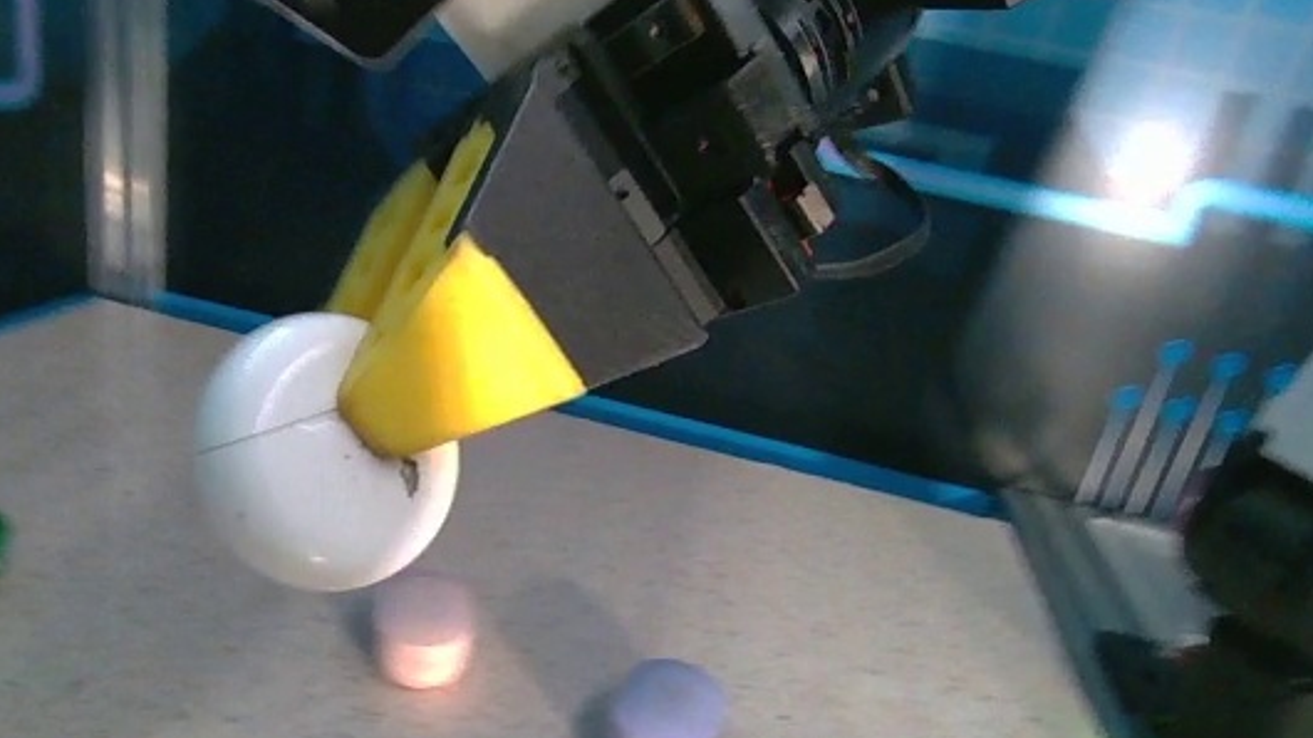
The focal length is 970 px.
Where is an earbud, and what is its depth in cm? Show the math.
Position in the image: (424, 630)
Edge pixels: (372, 633), (476, 633)
Size in the image = 476 - 372 = 104 px
Physical size ≈ 4.2 cm
Distance = focal length × physical size / size in the image = 970 × 4.2 / 104 = 39.2 cm
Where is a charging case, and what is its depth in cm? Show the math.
Position in the image: (305, 494)
Edge pixels: (229, 352), (400, 570)
Size in the image = √((400 - 229)² + (570 - 352)²) = 277 px
Physical size ≈ 4.7 cm
Distance = focal length × physical size / size in the image = 970 × 4.7 / 277 = 16.5 cm
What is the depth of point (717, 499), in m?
0.62
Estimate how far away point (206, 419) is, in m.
0.16
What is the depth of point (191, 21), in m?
0.74
